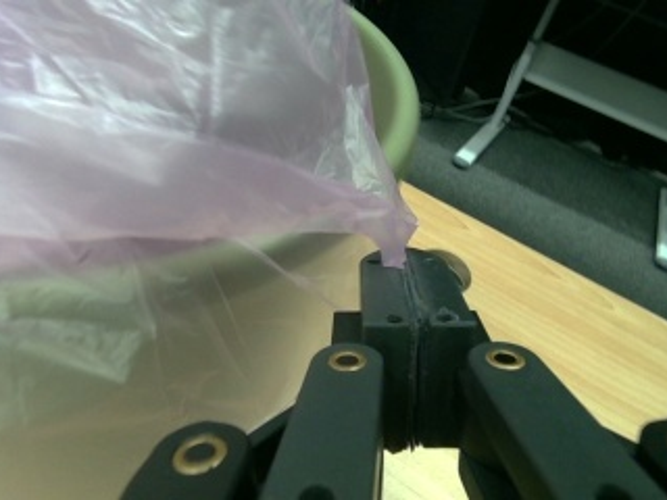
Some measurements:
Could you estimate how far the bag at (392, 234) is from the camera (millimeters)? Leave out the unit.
101
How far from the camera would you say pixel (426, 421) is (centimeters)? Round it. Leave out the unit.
8
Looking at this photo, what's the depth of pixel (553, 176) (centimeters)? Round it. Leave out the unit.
170
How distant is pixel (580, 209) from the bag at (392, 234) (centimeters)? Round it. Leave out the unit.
173
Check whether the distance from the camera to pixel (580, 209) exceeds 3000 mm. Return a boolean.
False
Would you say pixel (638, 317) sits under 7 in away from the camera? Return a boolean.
False
